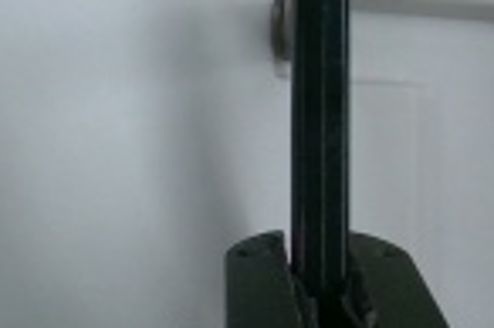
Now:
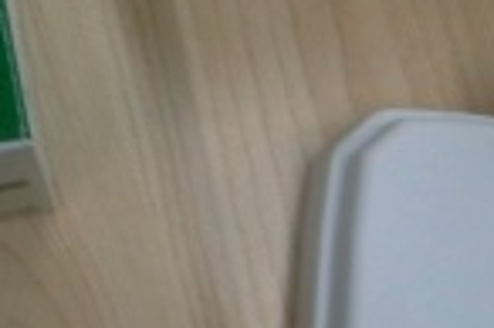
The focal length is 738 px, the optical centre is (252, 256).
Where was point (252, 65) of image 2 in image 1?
out of view
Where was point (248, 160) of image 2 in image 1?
out of view
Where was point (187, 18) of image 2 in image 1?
out of view
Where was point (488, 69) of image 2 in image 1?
out of view
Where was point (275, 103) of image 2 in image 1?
out of view
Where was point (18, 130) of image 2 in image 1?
out of view
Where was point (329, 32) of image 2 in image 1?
out of view
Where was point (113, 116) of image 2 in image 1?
out of view
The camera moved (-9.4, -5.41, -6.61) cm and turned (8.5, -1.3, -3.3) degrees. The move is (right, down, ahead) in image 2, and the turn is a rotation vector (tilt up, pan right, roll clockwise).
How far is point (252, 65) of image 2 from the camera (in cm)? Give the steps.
Same point in image 1: out of view, so can't triangulate
Estimated depth ≈ 21.6 cm
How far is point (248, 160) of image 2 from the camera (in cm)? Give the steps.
Same point in image 1: out of view, so can't triangulate
Estimated depth ≈ 21.3 cm
